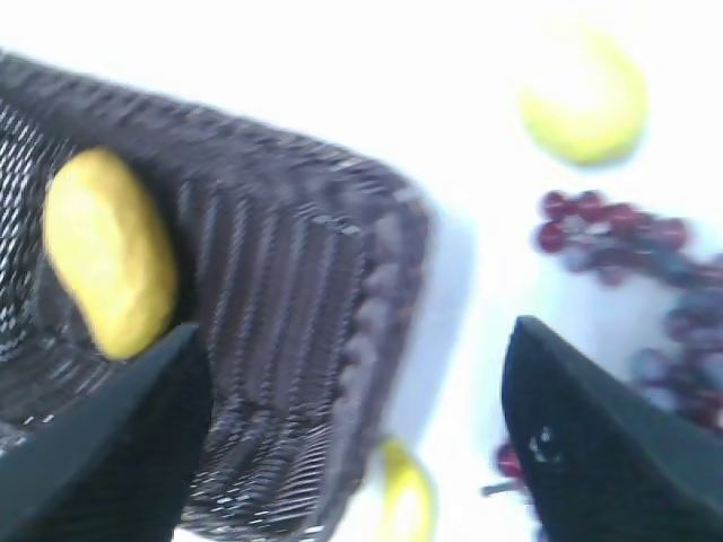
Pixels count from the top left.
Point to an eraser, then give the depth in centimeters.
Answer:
Not found
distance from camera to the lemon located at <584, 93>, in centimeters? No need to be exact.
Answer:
28 centimeters
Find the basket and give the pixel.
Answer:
<306, 306>
